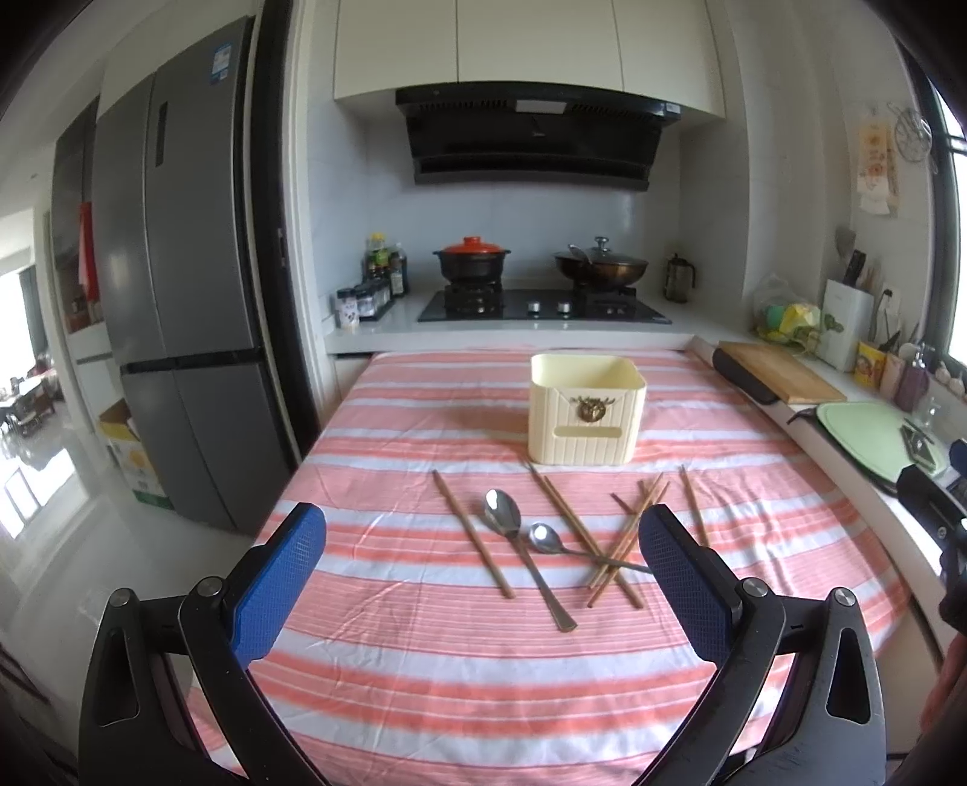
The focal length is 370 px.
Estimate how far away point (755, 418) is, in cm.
62.1
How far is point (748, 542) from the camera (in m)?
0.358
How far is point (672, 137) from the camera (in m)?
1.119
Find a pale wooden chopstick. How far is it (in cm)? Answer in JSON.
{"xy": [441, 484], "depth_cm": 50.3}
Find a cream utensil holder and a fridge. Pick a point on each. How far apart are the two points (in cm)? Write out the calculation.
Cream utensil holder: at (585, 399), depth: about 48.2 cm
Fridge: at (176, 271), depth: about 80.0 cm
Difference across the image: about 113.2 cm
Depth difference = 80.0 - 48.2 = 31.8 cm
Distance = sqrt(difference across the image^2 + depth difference^2) = sqrt(113.2^2 + 31.8^2) = 117.6 cm
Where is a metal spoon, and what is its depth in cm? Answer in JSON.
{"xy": [501, 511], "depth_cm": 43.3}
